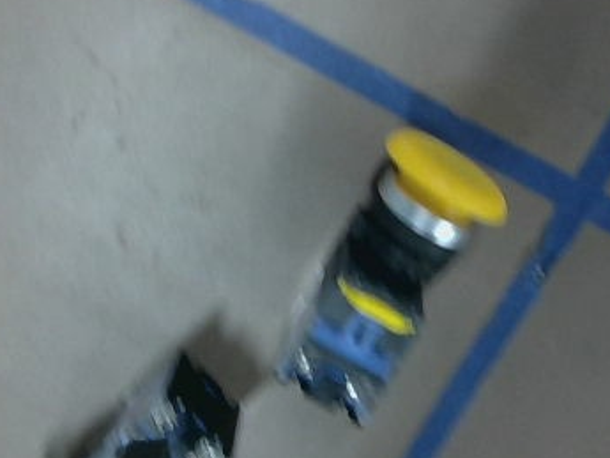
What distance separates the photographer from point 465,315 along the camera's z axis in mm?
268

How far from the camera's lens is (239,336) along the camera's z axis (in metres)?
0.279

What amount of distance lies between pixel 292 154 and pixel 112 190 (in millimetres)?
59

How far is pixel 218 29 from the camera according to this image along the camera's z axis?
0.799ft

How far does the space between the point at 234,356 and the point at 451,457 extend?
8.2cm

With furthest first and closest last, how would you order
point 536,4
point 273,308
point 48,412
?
point 48,412, point 273,308, point 536,4

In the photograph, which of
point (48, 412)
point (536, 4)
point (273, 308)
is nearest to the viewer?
point (536, 4)

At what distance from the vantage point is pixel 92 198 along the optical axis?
26.6cm

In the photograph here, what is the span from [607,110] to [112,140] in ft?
0.500

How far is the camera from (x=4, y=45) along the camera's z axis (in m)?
0.252

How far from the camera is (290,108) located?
250 millimetres

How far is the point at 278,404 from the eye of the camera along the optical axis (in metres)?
0.286

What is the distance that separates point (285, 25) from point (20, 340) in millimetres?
140

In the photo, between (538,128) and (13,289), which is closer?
(538,128)

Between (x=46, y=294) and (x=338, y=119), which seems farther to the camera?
(x=46, y=294)

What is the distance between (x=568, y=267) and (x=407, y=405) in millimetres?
72

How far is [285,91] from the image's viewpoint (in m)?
0.248

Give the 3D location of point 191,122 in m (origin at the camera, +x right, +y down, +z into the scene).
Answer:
(-0.035, -0.033, 0.255)

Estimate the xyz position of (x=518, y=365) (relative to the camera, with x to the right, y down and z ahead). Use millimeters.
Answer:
(71, 45, 272)

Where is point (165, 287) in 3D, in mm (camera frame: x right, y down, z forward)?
(-46, 19, 275)

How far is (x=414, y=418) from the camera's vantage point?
0.927 feet

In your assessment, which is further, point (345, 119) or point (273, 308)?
point (273, 308)

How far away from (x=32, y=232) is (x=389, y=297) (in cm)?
12.1
